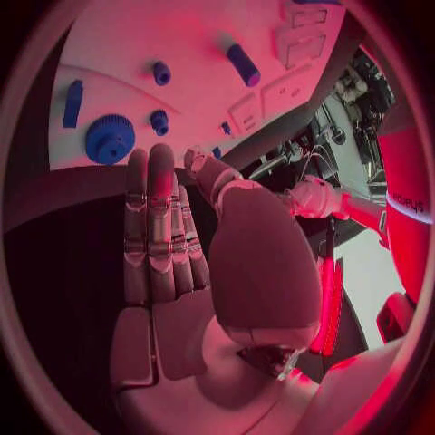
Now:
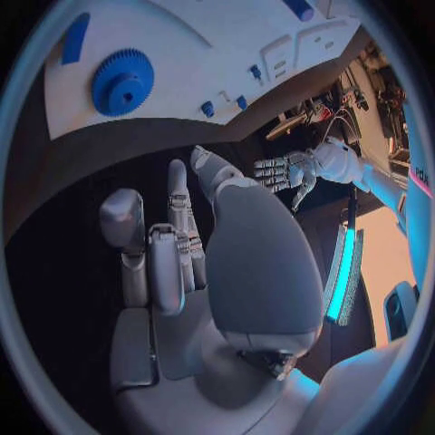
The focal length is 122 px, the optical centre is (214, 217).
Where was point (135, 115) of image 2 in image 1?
[120, 164]
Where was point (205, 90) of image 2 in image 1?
[180, 145]
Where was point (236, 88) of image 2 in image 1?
[210, 142]
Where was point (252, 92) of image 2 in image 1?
[225, 144]
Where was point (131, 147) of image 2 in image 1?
[117, 188]
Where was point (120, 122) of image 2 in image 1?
[108, 168]
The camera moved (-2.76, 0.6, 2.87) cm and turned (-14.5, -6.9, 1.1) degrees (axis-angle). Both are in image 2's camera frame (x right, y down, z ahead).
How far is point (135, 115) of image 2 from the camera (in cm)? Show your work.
In image 1: (120, 164)
Lens distortion: too large to triangulate
Depth ≈ 12.3 cm
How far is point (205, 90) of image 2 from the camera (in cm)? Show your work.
In image 1: (180, 145)
Lens distortion: too large to triangulate
Depth ≈ 15.7 cm
